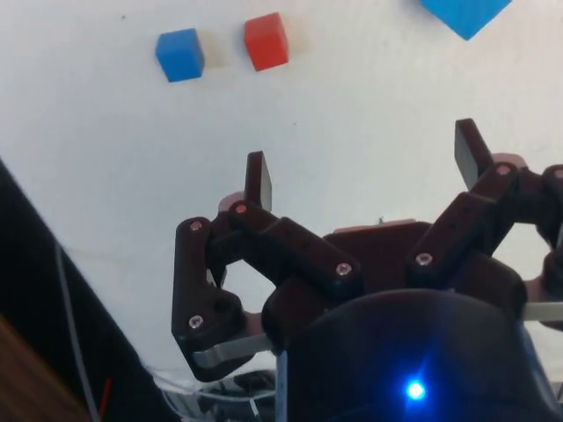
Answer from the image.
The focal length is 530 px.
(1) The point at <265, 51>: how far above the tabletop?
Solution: 3.1 centimeters
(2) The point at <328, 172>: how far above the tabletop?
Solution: 0.0 centimeters
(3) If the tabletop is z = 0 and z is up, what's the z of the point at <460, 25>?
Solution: 5.3 centimeters
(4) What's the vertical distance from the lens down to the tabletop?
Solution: 41.7 centimeters
